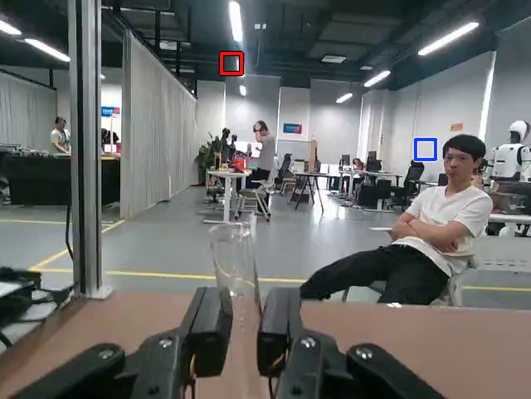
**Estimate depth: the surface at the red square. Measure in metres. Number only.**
6.88

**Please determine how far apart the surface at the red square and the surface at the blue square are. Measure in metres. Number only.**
4.40

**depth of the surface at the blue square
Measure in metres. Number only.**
6.25

